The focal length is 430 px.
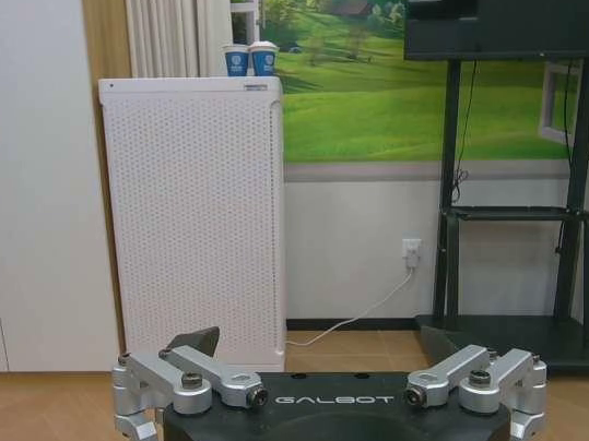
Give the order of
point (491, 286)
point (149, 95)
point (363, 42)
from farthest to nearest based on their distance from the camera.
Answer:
point (491, 286)
point (363, 42)
point (149, 95)

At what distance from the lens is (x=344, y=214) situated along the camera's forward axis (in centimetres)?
189.9

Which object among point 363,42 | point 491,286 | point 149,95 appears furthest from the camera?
point 491,286

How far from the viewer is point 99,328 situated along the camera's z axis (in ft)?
4.861

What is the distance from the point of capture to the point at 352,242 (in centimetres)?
192.4

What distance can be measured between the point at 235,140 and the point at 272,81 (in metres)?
0.212

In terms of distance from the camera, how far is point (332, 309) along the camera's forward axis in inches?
78.16

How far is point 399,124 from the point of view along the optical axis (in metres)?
1.823

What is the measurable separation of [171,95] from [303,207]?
77.1 centimetres

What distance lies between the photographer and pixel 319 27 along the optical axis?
175.8 cm

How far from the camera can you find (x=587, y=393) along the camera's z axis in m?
1.469

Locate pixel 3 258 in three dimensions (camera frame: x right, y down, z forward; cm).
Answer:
(-97.5, 12.7, 144.1)

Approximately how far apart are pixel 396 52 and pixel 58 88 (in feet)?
4.095

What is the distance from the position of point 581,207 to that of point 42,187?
1996 mm

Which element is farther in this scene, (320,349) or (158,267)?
(320,349)

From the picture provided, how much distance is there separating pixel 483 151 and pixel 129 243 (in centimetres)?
146.1

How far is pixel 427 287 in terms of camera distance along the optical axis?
195.4cm

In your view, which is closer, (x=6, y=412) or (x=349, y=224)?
(x=6, y=412)

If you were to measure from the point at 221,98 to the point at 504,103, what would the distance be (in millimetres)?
1196

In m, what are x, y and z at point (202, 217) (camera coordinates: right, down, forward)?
(-0.299, -0.008, 1.411)

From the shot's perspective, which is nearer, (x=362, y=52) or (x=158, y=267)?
(x=158, y=267)

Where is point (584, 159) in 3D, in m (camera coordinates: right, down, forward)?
(1.145, -0.240, 1.689)

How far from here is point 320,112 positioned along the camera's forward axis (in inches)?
71.67
